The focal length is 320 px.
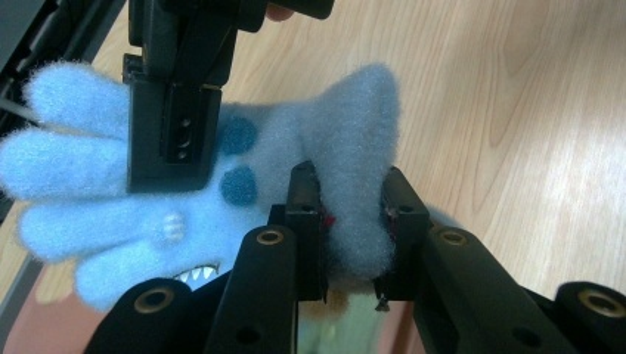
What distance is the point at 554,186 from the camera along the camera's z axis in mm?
203

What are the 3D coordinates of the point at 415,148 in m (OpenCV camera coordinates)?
(0.077, -0.022, 0.241)

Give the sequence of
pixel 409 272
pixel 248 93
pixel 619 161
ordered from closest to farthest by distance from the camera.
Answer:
pixel 409 272 → pixel 619 161 → pixel 248 93

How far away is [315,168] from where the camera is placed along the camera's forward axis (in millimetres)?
92

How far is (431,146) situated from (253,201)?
180 mm

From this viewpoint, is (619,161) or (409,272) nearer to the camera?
(409,272)

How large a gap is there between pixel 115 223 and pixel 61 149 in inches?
1.17

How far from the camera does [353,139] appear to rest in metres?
0.086

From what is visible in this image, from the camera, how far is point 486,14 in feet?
0.834

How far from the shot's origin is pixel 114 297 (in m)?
0.110

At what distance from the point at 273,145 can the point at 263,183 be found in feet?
0.040

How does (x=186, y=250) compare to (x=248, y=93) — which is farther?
(x=248, y=93)

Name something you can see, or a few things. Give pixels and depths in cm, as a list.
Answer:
- plush toy (347,139): 8.7 cm

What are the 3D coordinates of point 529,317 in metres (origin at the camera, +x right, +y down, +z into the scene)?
(0.033, 0.022, 0.049)

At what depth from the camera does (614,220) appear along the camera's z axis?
188 millimetres

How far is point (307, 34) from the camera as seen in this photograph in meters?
0.309

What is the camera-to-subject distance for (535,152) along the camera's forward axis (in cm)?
21.3

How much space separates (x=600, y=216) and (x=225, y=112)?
8.75 inches
